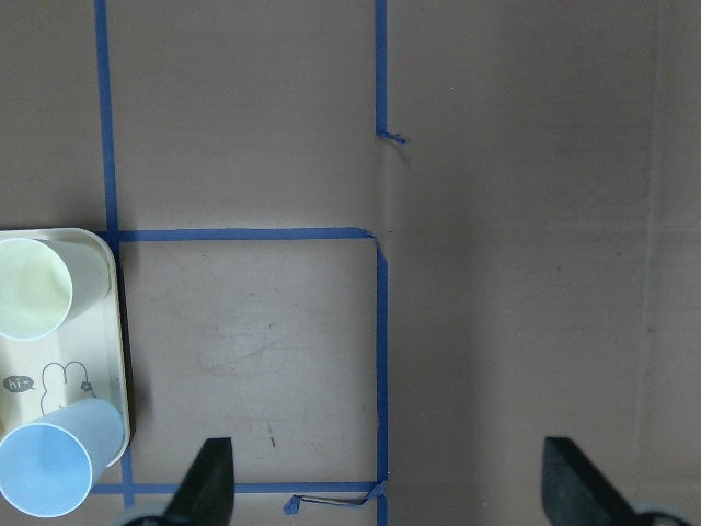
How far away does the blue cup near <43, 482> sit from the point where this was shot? Approximately 42.5 cm.
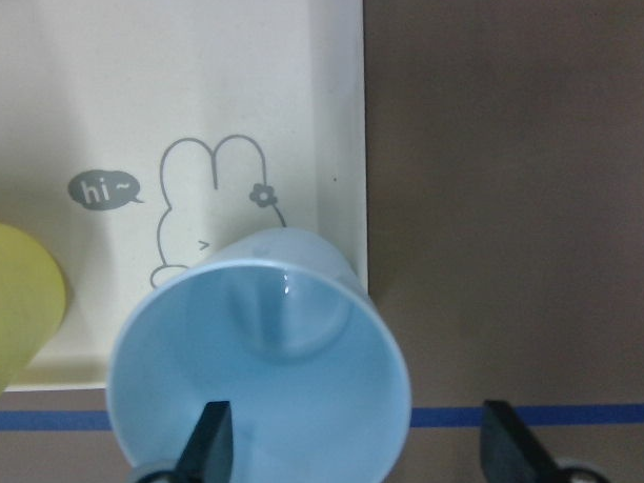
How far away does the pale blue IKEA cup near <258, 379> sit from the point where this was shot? Approximately 18.2 cm.
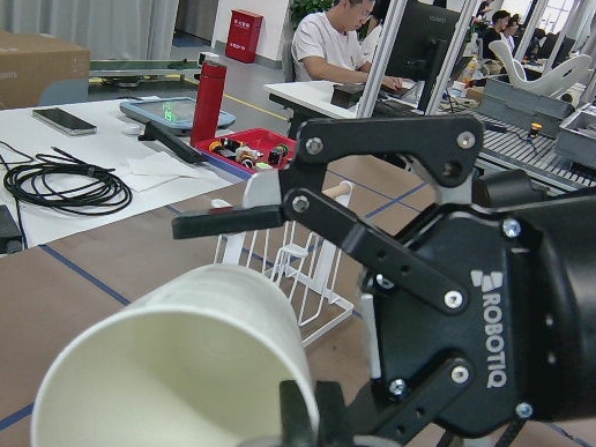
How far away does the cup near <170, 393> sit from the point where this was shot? Approximately 20.4 cm.
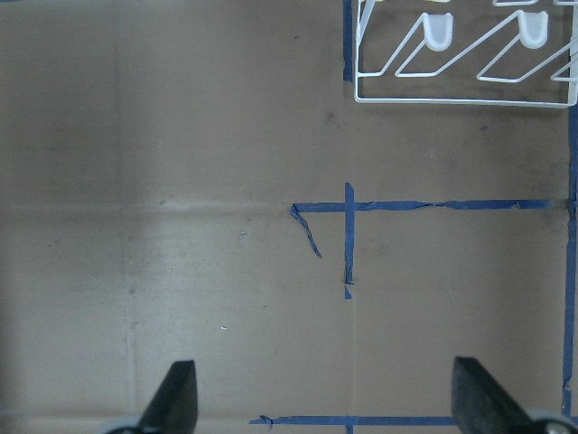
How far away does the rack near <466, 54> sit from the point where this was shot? Approximately 44.3 cm.
